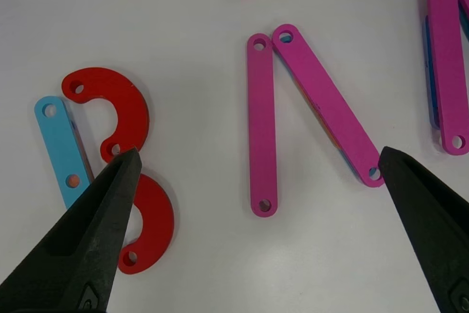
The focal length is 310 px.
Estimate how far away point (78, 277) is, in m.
0.070
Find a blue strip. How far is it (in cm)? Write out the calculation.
Pixel: (60, 148)
Opposite edges: (48, 155), (79, 144)
Apparent size = √((79 - 48)² + (155 - 144)²) = 33 px
Physical size ≈ 2.2 cm
Depth = focal length × physical size / apparent size = 310 × 2.2 / 33 = 20.7 cm
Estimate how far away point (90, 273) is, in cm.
7.7
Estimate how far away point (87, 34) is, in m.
0.220
